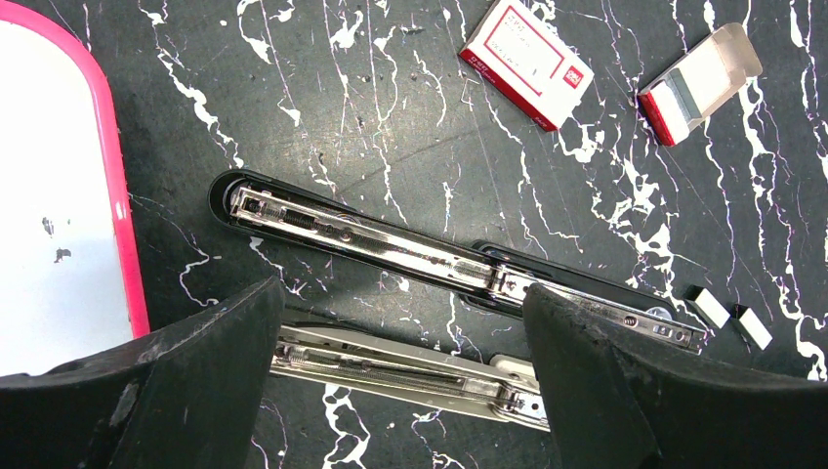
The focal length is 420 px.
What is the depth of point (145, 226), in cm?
19.7
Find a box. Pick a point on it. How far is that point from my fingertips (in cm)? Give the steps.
Where the fingertips would meet: at (399, 288), depth ≈ 14.9 cm
Box: at (516, 53), depth ≈ 22.2 cm
Ahead = object depth - fingertip depth = 22.2 - 14.9 = 7.3 cm
Right of the fingertips ≈ 6.0 cm
Down from the fingertips ≈ -11.6 cm
Total distance = sqrt(ahead^2 + right^2 + down^2) = sqrt(7.3^2 + 6.0^2 + (-11.6)^2) = 15.0 cm
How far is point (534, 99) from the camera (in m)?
0.23
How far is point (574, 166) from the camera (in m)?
0.25
